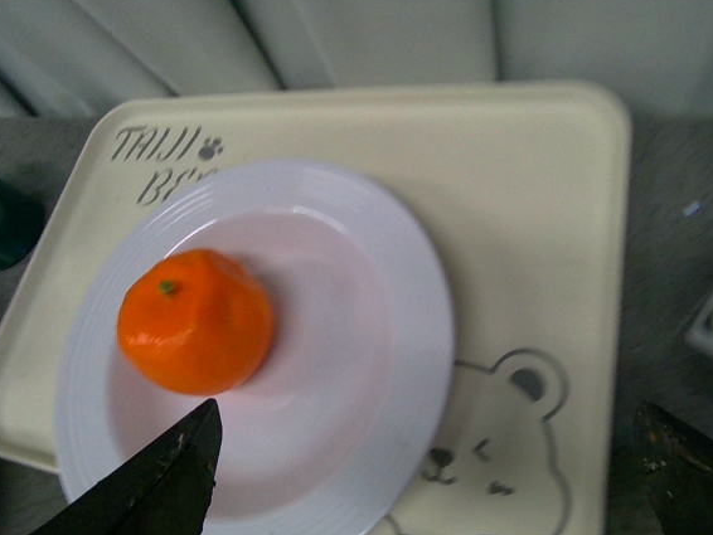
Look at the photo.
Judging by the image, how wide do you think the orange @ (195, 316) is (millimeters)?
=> 73 millimeters or so.
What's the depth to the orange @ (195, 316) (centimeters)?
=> Looks like 23.4 centimeters.
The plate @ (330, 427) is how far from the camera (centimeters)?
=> Looks like 26.0 centimeters.
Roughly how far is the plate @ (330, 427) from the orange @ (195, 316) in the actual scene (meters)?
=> About 0.088 meters, straight-line.
